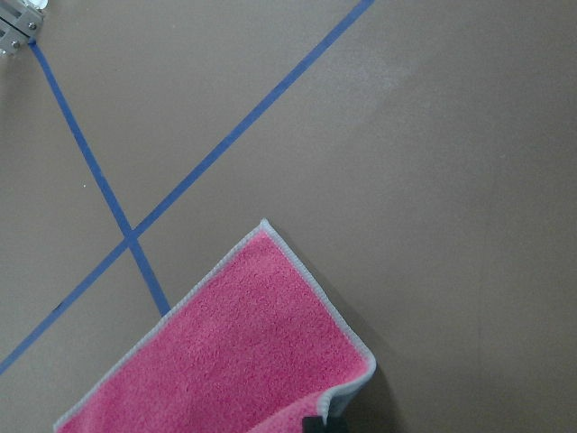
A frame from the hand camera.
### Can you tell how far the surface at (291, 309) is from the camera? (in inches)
10.9 in

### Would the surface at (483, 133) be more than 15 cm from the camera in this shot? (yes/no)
yes

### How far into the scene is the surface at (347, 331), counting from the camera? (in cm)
25.7 cm

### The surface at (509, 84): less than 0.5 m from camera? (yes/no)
yes

